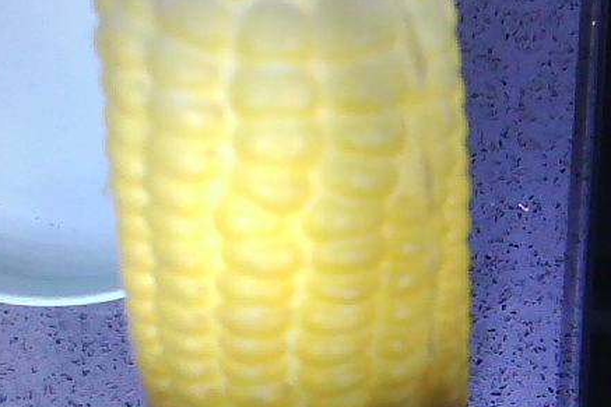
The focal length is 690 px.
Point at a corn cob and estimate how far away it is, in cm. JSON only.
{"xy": [288, 129], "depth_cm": 6.8}
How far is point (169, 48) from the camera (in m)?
0.067
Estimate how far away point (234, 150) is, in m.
0.069
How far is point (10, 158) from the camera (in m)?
0.250
